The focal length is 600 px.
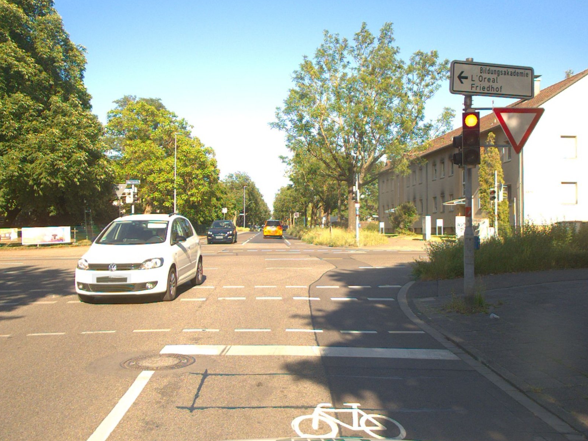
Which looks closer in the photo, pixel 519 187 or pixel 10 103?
pixel 10 103

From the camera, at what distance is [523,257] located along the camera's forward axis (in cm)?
1431

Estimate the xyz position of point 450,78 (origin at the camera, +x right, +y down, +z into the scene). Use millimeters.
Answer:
(2496, -2150, 9507)

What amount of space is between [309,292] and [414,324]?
358 cm

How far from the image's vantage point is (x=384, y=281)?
555 inches

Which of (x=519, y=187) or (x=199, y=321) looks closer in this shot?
(x=199, y=321)

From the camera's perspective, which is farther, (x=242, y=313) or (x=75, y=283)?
(x=75, y=283)

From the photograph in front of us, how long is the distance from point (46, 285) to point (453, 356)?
35.5 feet

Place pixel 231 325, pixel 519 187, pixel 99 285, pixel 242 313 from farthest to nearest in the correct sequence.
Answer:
pixel 519 187 → pixel 99 285 → pixel 242 313 → pixel 231 325

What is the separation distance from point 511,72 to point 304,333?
17.9ft

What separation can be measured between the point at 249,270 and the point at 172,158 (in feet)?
122

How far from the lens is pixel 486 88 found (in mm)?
9709

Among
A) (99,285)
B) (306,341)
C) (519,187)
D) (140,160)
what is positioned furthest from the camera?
(140,160)

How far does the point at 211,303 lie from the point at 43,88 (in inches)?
1132

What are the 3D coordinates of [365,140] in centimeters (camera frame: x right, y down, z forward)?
(422, -451, 3526)

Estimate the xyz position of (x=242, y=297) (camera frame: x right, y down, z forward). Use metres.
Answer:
(-0.98, 1.40, 11.41)

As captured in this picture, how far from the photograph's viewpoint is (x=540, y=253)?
14.4m

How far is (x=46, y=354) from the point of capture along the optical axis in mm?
6773

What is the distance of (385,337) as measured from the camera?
775 cm

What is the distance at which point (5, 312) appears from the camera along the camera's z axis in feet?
33.0

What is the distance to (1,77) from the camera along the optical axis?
2954cm

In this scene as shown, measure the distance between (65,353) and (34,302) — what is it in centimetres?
491

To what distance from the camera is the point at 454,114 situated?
37.7m
